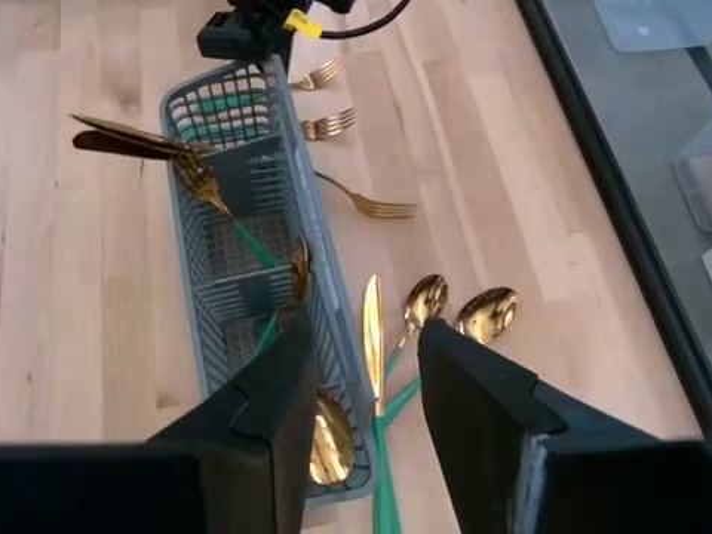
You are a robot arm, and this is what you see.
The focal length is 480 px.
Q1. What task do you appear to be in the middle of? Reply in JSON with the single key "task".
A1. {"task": "sorting cutlery into a divided basket"}

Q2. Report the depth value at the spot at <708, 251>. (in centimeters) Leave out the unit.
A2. 151.6

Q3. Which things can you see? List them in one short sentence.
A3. I can see forks, spoons, a knife, a plastic basket, a wooden surface, a black cable with a yellow tag and my gripper fingers.

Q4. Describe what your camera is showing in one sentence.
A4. Dark gripper fingers reach over a wooden surface where gold utensils, some with green handles, lie in and beside a long grey-blue basket with compartments.

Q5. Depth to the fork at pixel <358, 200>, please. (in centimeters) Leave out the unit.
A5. 50.0

